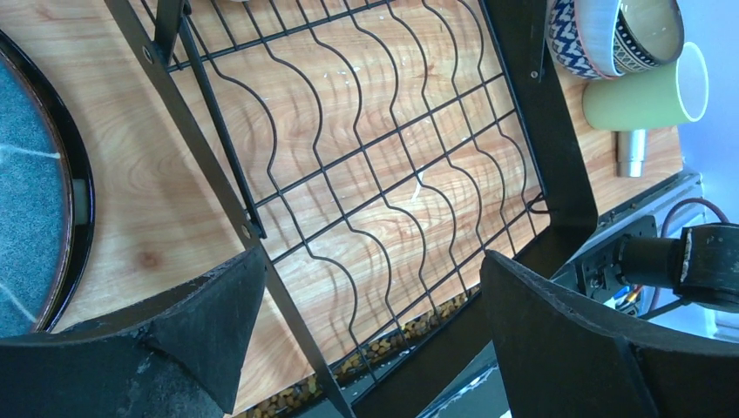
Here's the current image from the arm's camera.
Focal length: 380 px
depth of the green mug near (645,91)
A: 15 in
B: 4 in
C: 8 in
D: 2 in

A

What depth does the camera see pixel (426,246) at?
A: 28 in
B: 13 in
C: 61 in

B

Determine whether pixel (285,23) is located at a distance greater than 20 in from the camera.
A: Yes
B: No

B

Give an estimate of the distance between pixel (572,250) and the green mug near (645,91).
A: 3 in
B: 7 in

B

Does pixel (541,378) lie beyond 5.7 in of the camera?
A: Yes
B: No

B

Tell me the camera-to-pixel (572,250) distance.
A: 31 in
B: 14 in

B

